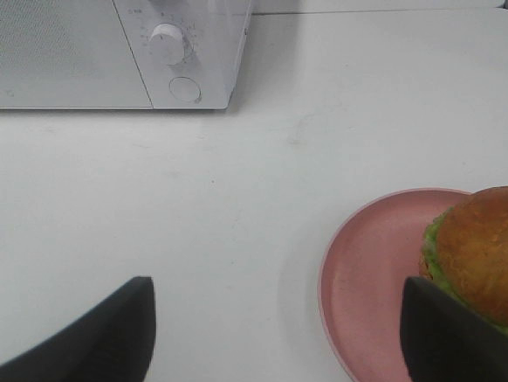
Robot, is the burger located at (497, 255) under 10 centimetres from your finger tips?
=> no
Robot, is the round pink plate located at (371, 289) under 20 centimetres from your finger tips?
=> no
